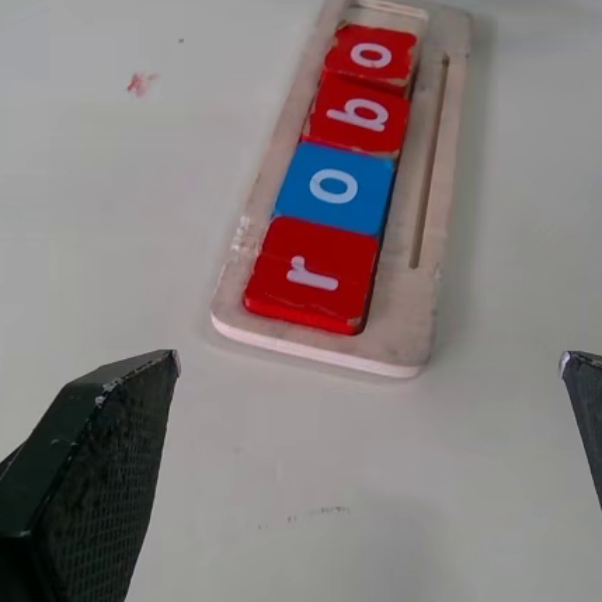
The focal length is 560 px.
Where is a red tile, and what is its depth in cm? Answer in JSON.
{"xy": [310, 278], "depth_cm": 14.4}
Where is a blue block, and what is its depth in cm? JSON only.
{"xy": [336, 187], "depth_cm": 16.0}
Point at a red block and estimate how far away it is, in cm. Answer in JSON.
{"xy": [354, 117], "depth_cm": 17.6}
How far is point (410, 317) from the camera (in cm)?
14.5
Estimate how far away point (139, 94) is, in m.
0.178
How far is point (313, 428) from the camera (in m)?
0.132
